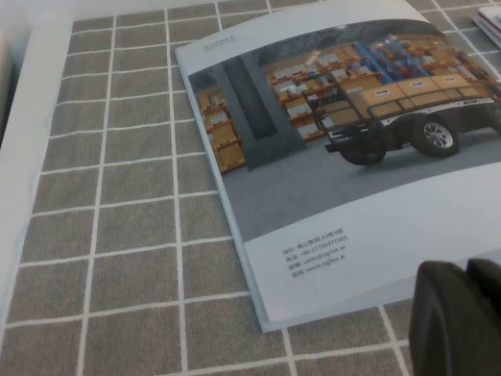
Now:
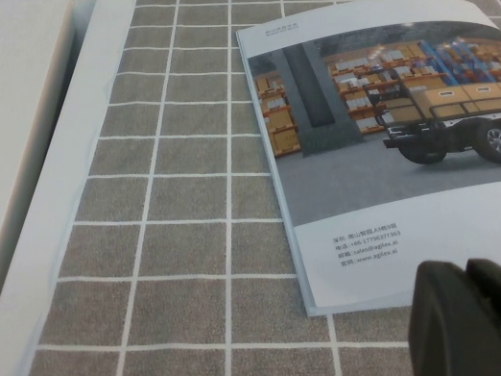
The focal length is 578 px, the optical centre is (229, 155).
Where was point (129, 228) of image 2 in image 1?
[77, 264]
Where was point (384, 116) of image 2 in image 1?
[324, 121]
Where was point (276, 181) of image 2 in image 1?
[224, 198]
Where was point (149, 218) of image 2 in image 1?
[97, 251]
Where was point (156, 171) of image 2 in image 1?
[102, 201]
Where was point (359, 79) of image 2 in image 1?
[297, 86]
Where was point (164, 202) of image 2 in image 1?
[112, 232]
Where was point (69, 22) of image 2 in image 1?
[5, 55]
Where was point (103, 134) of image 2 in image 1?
[45, 168]
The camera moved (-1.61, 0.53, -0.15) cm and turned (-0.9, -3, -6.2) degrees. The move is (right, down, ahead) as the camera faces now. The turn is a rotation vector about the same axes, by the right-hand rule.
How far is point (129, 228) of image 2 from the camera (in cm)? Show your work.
Same point in image 1: (77, 264)
Lens distortion: small
Without the rotation = (77, 264) rotated by (0.9, 3, 6.2) degrees = (99, 238)
Shift in x = 99 - 129 = -30 px
Pixels from centre = 99 - 229 = -130 px
Depth = (focal length * move right - pixels from centre * move ahead) / shift = (578 * (-1.61) - (-130) * (-0.15)) / (-30) = (-930.58 - 19.5) / (-30) = -950.08 / (-30) = 31.7 cm
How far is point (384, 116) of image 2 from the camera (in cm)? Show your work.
Same point in image 1: (324, 121)
Lens distortion: small
Without the rotation = (324, 121) rotated by (0.9, 3, 6.2) degrees = (359, 124)
Shift in x = 359 - 384 = -25 px
Pixels from centre = 359 - 229 = 130 px
Depth = (focal length * move right - pixels from centre * move ahead) / shift = (578 * (-1.61) - 130 * (-0.15)) / (-25) = (-930.58 - (-19.5)) / (-25) = -911.08 / (-25) = 36.4 cm
